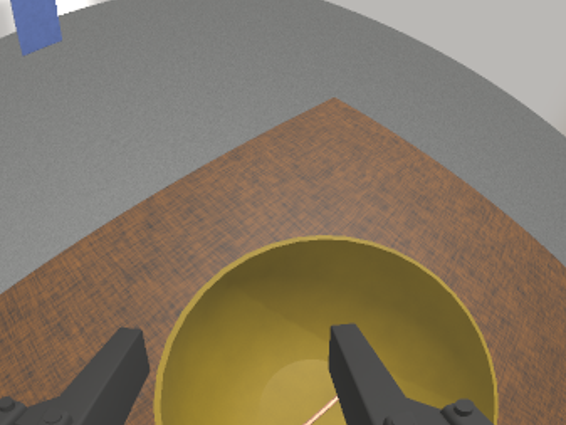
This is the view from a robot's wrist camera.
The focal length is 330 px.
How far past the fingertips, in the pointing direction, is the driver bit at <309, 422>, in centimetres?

Looks like 6.2 centimetres.

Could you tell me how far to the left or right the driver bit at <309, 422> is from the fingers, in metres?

0.040 metres to the right, more or less.

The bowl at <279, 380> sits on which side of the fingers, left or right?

Pretty sure it's right.

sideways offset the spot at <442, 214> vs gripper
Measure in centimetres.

It comes to 21.4 centimetres to the right.

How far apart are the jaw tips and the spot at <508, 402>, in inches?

About 10.6 inches straight-line.

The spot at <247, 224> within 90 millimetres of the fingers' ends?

no

